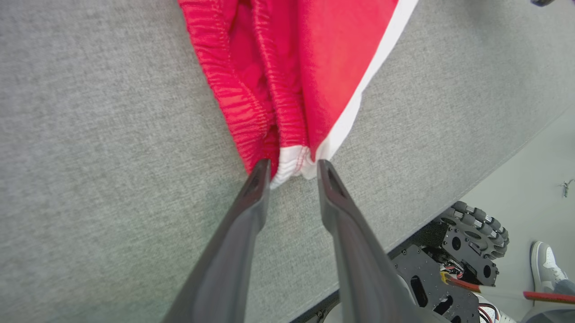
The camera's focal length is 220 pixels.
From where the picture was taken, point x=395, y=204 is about 15 cm away.
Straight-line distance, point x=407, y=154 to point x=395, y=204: 4 cm.
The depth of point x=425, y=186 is 16 cm.
